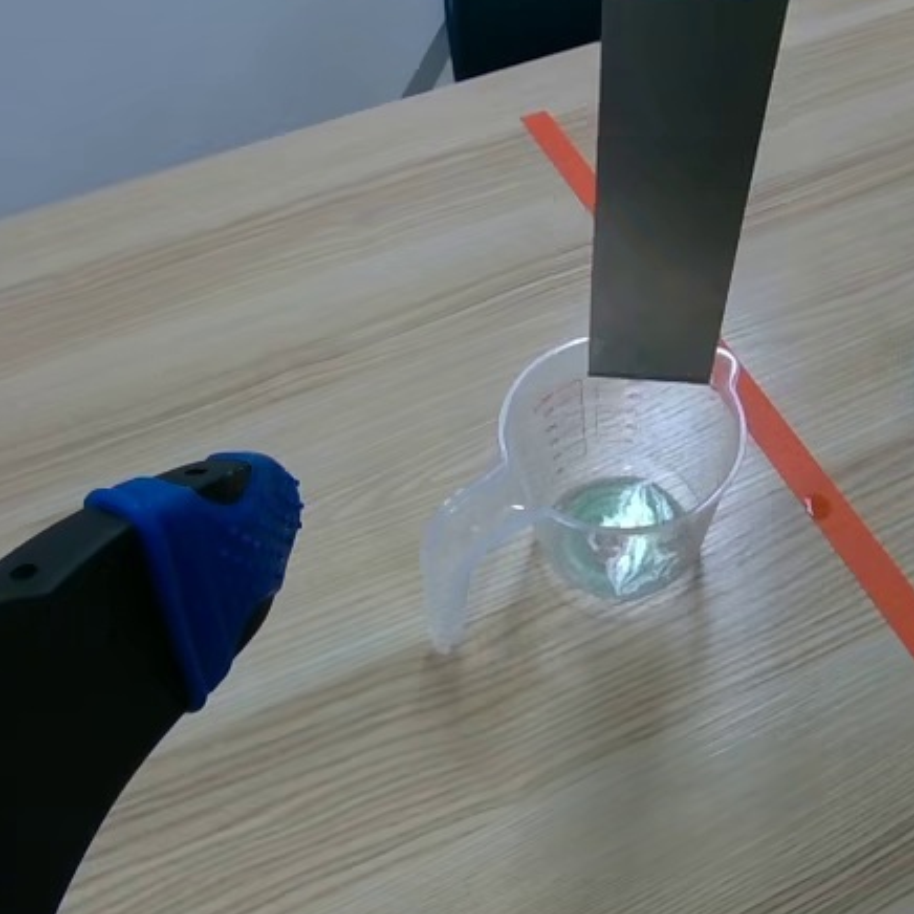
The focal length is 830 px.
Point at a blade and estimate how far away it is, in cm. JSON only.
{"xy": [694, 3], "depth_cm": 16.9}
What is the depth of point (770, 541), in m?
0.379
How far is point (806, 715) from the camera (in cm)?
33.4
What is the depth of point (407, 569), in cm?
37.9
